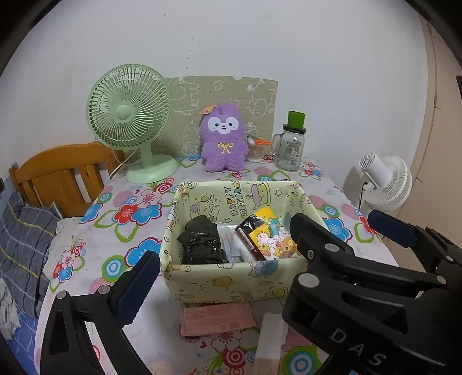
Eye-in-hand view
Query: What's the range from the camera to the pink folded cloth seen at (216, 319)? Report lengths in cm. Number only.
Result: 18.6
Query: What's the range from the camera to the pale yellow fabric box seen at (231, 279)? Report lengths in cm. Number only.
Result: 15.9
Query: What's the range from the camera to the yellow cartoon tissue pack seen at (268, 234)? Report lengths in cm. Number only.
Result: 21.2
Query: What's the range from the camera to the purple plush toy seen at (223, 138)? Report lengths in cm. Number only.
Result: 47.9
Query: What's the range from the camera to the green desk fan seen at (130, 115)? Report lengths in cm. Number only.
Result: 30.3
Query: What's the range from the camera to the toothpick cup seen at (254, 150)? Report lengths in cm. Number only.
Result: 54.9
